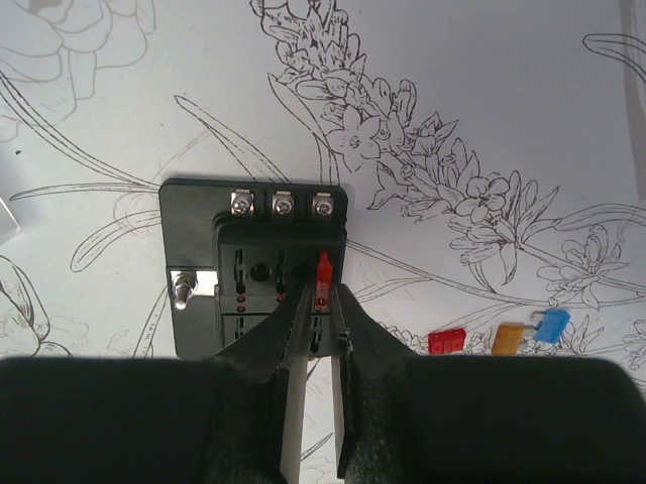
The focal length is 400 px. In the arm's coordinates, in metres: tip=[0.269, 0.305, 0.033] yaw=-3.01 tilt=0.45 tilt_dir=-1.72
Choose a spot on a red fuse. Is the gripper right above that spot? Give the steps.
Red fuse: pixel (323, 273)
Where the gripper would land: (311, 292)
Offset right in the image ≈ 0.005 m
Offset up in the image ≈ 0.007 m
Image right, in the arm's axes = (cos(yaw), sin(yaw)) = (cos(-3.01), sin(-3.01)) = (-0.991, -0.131)
Image up, in the arm's axes = (-sin(yaw), cos(yaw)) = (0.131, -0.991)
Move = offset right · image right + offset up · image up = 0.005 · (-0.991, -0.131) + 0.007 · (0.131, -0.991) = (-0.004, -0.008) m
Goal = tip + move = (0.269, 0.305) + (-0.004, -0.008) = (0.265, 0.297) m
Length of the move = √((-0.004)² + (-0.008)²) = 0.009 m
Lined up (within 0.02 m)? 0.009 < 0.02, so yes
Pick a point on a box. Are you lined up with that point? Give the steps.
Box: pixel (202, 233)
Where the gripper would land: (311, 292)
Offset right in the image ≈ -0.040 m
Offset up in the image ≈ 0.018 m
Image right, in the arm's axes = (cos(yaw), sin(yaw)) = (cos(-3.01), sin(-3.01)) = (-0.991, -0.131)
Image up, in the arm's axes = (-sin(yaw), cos(yaw)) = (0.131, -0.991)
Move = offset right · image right + offset up · image up = -0.040 · (-0.991, -0.131) + 0.018 · (0.131, -0.991) = (0.042, -0.013) m
Goal = tip + move = (0.269, 0.305) + (0.042, -0.013) = (0.311, 0.292) m
Length of the move = √(0.042² + (-0.013)²) = 0.044 m
Lined up (within 0.02 m)? 0.044 ≥ 0.02, so no
